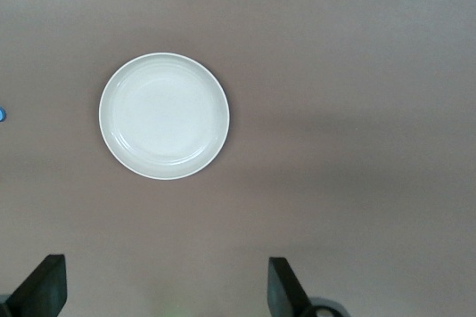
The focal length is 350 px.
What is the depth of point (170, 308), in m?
0.663
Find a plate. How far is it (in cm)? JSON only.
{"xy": [164, 106], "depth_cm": 54.1}
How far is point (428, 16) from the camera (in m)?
0.501
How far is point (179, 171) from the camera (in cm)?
56.2
